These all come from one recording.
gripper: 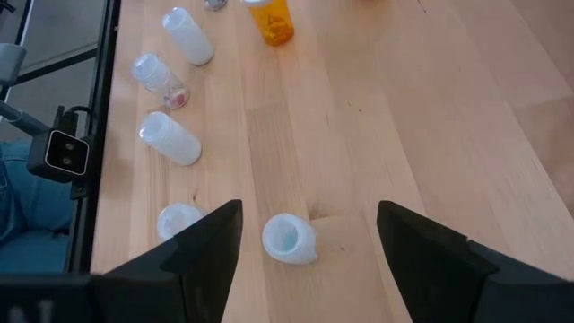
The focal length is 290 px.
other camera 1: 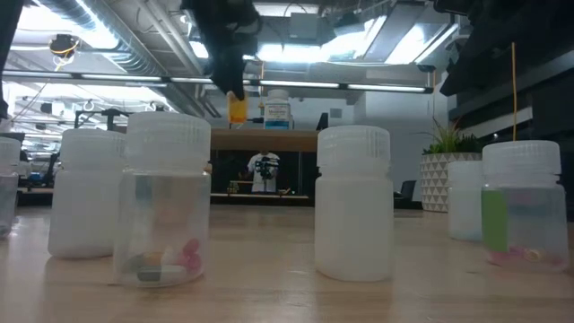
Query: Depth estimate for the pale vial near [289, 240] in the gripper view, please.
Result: 199 millimeters
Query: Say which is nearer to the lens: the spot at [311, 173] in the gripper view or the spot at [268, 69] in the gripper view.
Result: the spot at [311, 173] in the gripper view
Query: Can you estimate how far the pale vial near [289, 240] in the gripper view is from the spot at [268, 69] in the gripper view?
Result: 206 millimeters
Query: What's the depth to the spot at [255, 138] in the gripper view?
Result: 302 millimeters
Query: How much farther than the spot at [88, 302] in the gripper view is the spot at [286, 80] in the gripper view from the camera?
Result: 283 millimeters
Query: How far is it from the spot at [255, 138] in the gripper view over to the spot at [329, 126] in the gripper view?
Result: 77 millimeters
